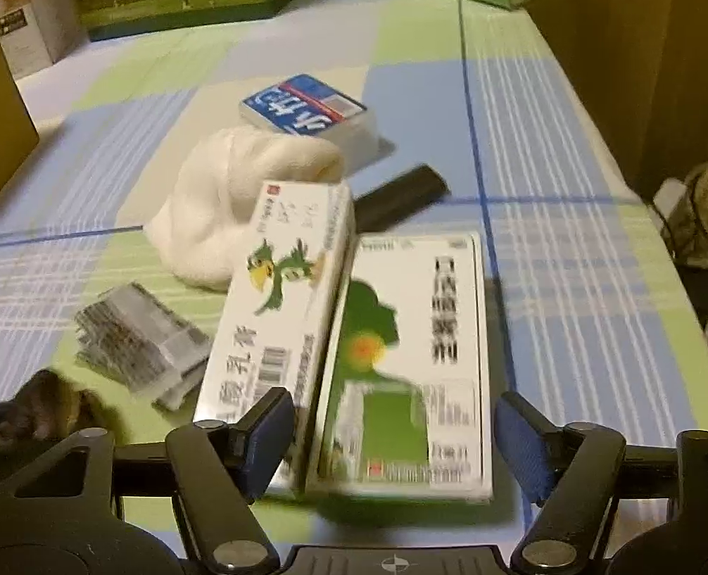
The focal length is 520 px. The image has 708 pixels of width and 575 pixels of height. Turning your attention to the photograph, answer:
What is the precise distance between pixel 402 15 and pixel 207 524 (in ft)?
1.646

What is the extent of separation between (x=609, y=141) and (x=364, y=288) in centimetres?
69.5

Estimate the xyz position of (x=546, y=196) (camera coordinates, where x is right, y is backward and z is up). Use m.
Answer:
(0.104, -0.271, 0.050)

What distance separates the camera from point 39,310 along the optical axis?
0.268 meters

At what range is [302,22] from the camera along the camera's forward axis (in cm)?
48.7

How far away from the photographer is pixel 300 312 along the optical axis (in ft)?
0.625

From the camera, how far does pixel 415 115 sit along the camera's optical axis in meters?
0.338

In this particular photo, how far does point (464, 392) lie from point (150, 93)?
0.400 metres

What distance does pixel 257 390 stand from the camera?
17.6 cm

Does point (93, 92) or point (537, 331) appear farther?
point (93, 92)

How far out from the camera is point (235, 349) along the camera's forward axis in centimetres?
18.5

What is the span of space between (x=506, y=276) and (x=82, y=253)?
0.245 m

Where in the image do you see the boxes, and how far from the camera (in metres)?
(368, 352), 0.183 metres

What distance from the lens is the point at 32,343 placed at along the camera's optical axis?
252 millimetres

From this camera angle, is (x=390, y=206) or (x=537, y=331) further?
(x=390, y=206)

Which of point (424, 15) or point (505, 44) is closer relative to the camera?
point (505, 44)

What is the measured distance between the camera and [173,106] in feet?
1.315

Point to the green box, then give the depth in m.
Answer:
(410,359), 0.178 m

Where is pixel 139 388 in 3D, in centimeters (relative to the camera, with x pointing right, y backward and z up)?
(-8.5, -19.5, -4.0)
